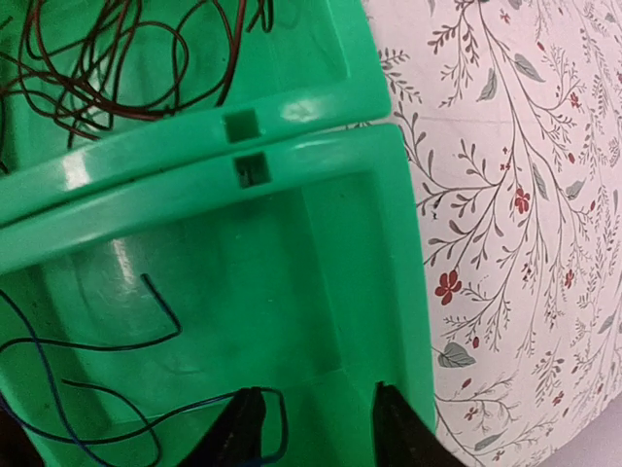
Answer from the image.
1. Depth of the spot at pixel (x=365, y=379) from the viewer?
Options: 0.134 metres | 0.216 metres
0.134 metres
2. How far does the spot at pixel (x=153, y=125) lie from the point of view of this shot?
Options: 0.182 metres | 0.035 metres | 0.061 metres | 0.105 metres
0.061 metres
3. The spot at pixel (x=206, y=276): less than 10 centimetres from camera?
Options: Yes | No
No
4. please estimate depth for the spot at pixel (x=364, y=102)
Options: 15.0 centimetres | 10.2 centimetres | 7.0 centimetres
7.0 centimetres
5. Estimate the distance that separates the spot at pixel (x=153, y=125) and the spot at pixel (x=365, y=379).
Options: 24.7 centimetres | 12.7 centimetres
12.7 centimetres
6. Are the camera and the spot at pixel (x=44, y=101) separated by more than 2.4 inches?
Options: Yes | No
Yes
